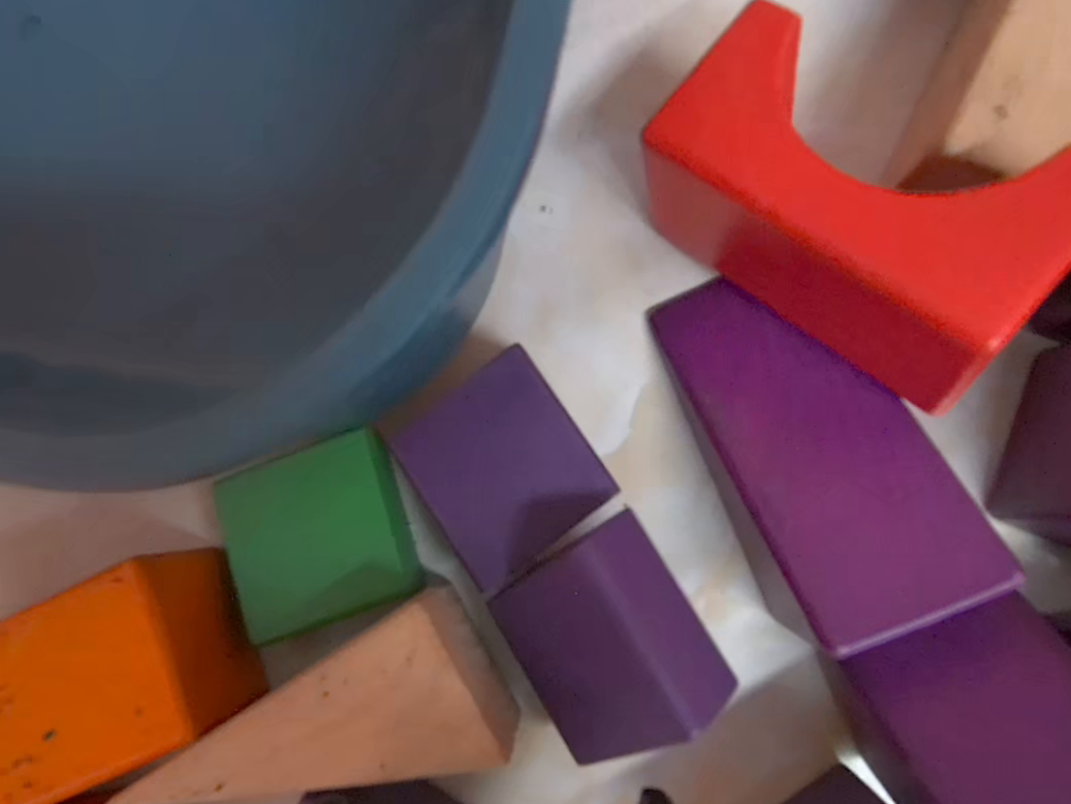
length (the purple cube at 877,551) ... 5 cm.
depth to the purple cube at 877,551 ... 10 cm.
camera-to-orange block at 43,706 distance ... 11 cm.
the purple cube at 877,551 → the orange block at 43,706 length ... 13 cm.
